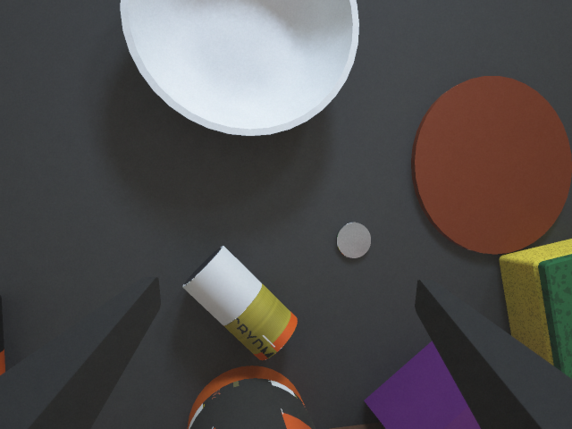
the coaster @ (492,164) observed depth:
8.4 inches
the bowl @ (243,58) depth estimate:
7.4 inches
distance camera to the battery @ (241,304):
6.6 inches
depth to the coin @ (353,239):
7.9 inches
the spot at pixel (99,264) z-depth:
7.1 inches
